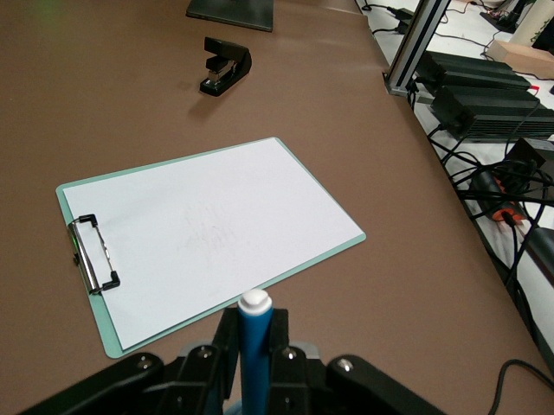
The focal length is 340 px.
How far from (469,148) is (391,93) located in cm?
20.2

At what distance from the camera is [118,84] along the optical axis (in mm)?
551

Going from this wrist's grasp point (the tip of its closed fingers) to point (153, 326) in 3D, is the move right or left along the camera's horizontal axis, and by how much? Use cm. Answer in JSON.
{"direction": "left", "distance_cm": 10.1}

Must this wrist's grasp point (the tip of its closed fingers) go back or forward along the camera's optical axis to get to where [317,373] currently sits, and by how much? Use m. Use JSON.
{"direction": "back", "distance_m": 0.049}

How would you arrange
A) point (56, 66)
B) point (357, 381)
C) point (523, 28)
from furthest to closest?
point (523, 28), point (56, 66), point (357, 381)

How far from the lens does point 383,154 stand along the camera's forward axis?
0.56m

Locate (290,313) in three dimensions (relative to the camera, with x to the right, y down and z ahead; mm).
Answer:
(11, 105, 336)

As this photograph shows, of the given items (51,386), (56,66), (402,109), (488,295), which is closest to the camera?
(51,386)

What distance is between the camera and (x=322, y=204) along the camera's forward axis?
0.45 metres

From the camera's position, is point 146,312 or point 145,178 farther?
point 145,178

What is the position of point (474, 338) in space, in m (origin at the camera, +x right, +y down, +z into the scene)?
(0.212, 0.140, 0.359)

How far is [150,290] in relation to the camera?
0.32 meters

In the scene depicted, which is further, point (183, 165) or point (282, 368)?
point (183, 165)

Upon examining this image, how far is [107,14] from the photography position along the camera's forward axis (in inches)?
28.56

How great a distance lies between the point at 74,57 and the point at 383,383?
2.279ft

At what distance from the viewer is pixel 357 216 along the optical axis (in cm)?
45.1

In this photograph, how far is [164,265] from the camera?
0.34m

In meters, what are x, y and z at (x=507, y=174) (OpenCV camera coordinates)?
(0.337, -0.052, 0.490)

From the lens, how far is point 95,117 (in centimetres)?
48.3

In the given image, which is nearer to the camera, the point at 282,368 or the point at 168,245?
the point at 282,368

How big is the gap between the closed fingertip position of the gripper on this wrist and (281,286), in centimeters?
19.3

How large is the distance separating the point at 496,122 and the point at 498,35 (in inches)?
38.68

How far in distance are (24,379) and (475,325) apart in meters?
0.43

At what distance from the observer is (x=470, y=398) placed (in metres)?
0.31

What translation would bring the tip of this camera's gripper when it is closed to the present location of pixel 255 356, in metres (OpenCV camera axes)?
(0.000, 0.006, -0.015)

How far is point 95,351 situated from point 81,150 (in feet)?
0.88

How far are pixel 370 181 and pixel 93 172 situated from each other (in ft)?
1.25
